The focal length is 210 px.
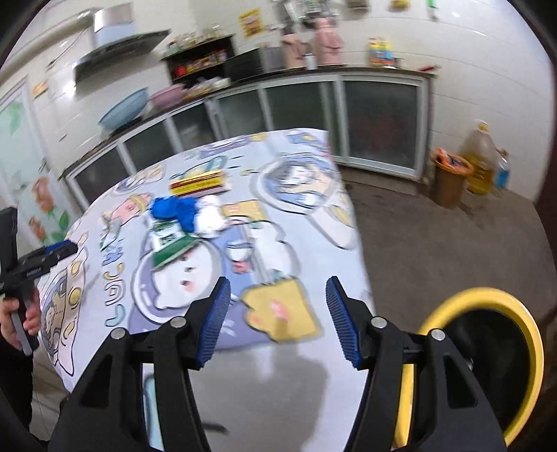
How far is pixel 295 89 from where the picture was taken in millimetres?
1135

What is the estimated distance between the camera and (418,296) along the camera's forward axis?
677mm

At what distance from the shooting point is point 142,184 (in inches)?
23.25

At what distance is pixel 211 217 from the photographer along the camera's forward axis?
0.32 metres

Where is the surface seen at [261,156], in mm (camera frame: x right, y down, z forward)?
(-42, -176, 523)

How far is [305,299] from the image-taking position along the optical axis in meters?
0.21

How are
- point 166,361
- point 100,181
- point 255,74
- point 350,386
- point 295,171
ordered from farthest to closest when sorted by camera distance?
point 255,74
point 100,181
point 295,171
point 350,386
point 166,361

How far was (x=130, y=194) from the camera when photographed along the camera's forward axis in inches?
21.65

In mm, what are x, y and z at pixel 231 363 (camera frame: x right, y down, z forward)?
(-43, 128, 166)

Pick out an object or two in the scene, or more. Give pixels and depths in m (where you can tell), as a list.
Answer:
- carton (171, 249): 0.289 m
- oil jug (482, 163)
- orange-lined bin (451, 177): 0.863 m

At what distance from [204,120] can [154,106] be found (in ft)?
1.75

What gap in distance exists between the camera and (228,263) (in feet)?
0.90

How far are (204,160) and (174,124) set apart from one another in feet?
4.30

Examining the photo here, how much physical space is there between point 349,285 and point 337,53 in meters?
1.60

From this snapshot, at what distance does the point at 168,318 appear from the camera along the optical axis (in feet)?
0.72

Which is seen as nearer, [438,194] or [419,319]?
[419,319]

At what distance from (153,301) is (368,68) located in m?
1.24

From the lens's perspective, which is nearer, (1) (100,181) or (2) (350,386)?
(2) (350,386)
